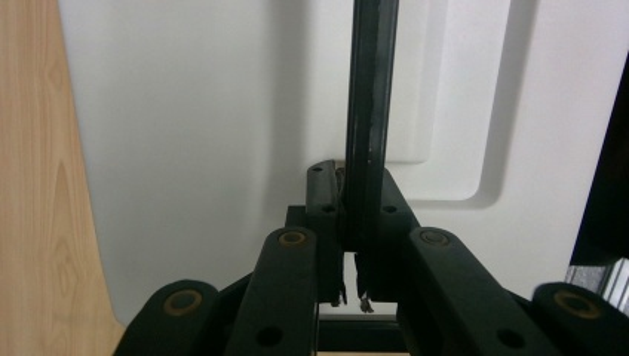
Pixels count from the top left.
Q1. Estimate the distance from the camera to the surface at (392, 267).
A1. As far as I can tell, the surface at (392, 267) is 8.1 centimetres from the camera.

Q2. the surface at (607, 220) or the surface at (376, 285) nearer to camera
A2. Comparing the surface at (607, 220) and the surface at (376, 285), the smaller distance from the camera belongs to the surface at (376, 285).

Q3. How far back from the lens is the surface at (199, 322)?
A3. Measured from the camera, the surface at (199, 322) is 5.3 centimetres away.

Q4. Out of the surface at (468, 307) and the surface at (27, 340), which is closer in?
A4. In this photo, of the surface at (468, 307) and the surface at (27, 340), the one closer to the camera is the surface at (468, 307).

